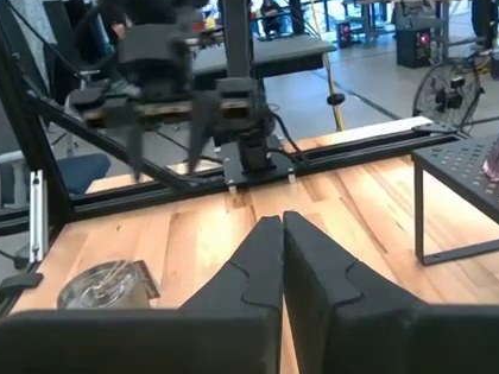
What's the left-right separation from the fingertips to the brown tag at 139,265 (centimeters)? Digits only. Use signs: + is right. -11.9
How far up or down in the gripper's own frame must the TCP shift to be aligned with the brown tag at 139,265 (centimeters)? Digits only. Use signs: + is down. 17.7
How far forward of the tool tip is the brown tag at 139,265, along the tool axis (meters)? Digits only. 0.230
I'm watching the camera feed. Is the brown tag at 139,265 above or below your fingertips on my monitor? below
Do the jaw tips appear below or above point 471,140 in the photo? below
